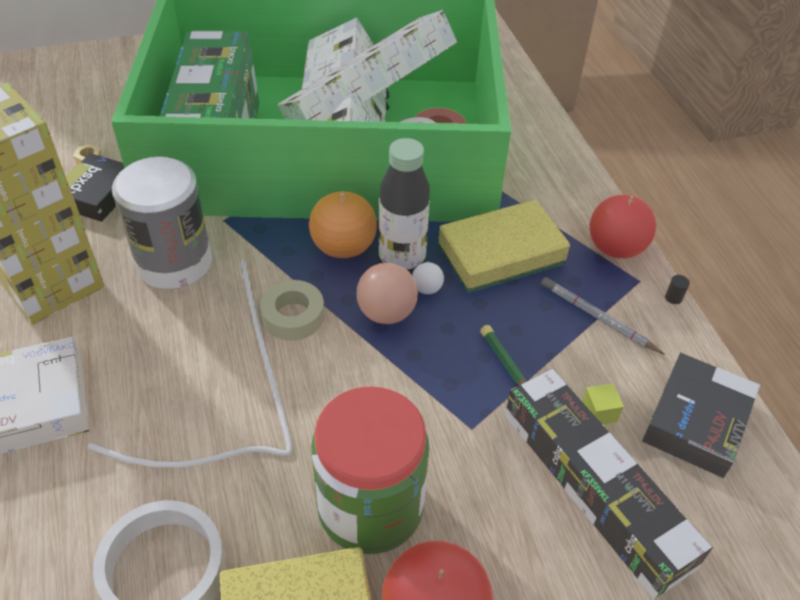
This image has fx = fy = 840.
Say the depth of the ball at [428, 278]. No need to be exact.
80 centimeters

Q: distance between the pencil at [503, 355] and the jar at [370, 468]? No need to be exact.
24 centimeters

which of the pencil at [503, 355] and the point at [293, 41] does the camera see from farther away
the point at [293, 41]

Not the pixel distance, the real one: how far is the point at [331, 12] from the ball at [428, 278]? No need to be exact.
38 centimeters

Which is more close to camera, the jar at [370, 468] or the point at [75, 178]?
the jar at [370, 468]

In this picture, how far from the camera is the point at [459, 24]? No need to be exact.
99 centimeters

Compute the depth of the point at [573, 91] in camera coordinates. No need to be exact.
249 centimeters

